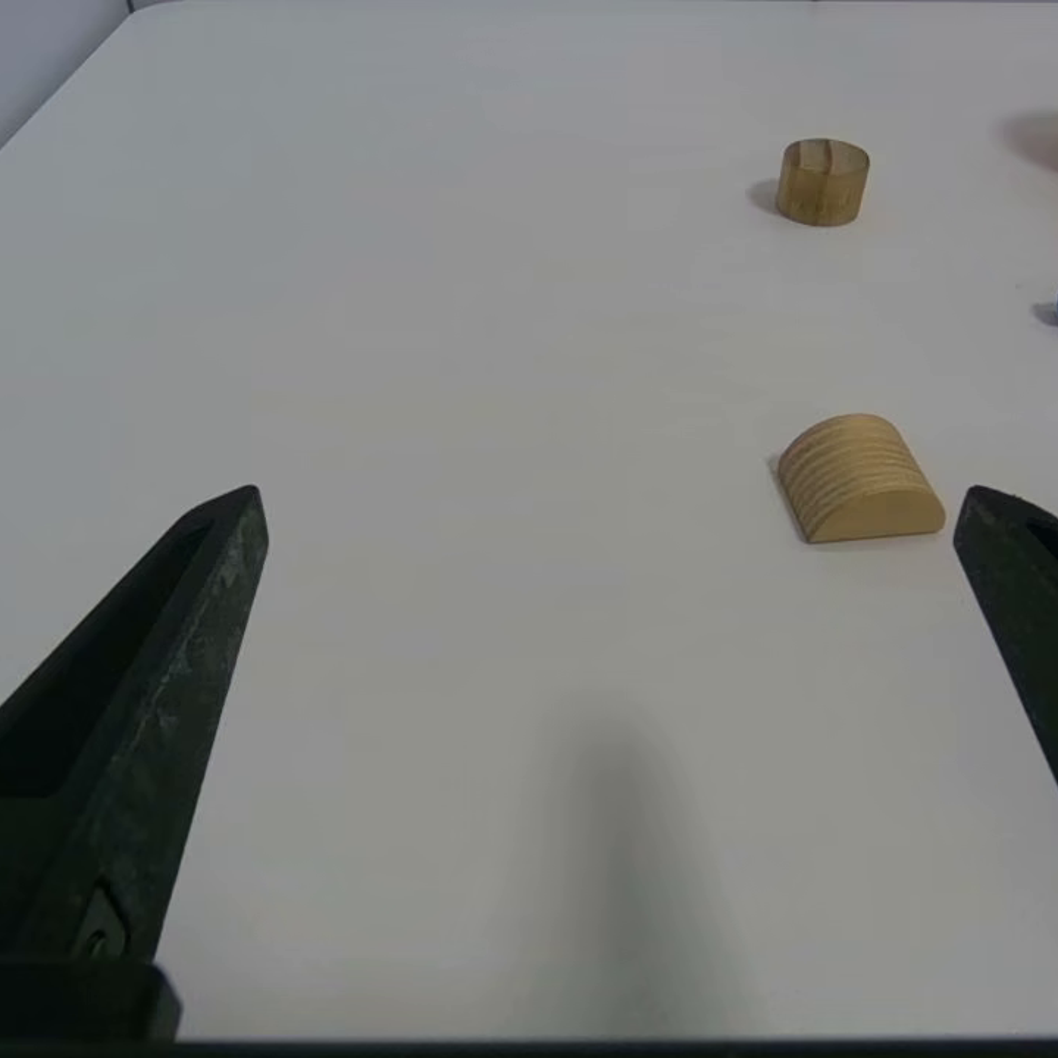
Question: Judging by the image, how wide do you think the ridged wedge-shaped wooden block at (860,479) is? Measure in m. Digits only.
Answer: 0.037

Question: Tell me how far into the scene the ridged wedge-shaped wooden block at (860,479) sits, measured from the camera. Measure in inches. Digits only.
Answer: 9.3

